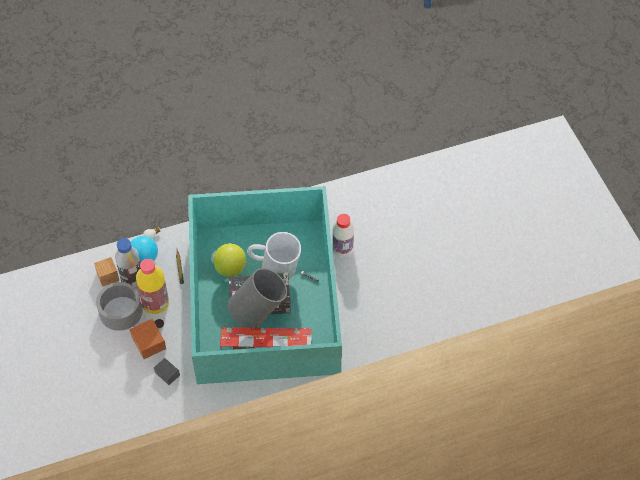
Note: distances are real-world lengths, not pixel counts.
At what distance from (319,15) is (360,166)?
2.212ft

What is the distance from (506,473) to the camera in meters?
2.612

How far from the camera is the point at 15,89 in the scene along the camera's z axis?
13.006 ft

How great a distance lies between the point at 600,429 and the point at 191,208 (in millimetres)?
1005

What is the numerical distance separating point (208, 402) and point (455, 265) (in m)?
0.625

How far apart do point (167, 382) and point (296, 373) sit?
267mm

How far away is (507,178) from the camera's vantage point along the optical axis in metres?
2.777

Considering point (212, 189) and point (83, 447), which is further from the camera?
point (212, 189)

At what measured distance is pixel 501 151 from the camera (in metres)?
2.822

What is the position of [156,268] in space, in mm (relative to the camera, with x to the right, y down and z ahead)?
(-340, 59, 2489)

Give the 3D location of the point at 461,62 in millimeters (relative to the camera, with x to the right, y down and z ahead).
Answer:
(476, -597, 4029)

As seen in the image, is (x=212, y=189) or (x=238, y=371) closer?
(x=238, y=371)

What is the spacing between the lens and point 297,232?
2.689 m

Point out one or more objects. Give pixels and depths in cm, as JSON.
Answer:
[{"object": "mug", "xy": [279, 253], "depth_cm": 259.8}]

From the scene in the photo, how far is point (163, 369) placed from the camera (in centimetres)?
247.0

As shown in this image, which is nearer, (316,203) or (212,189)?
(316,203)

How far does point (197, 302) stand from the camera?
2.541m

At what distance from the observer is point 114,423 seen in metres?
2.428
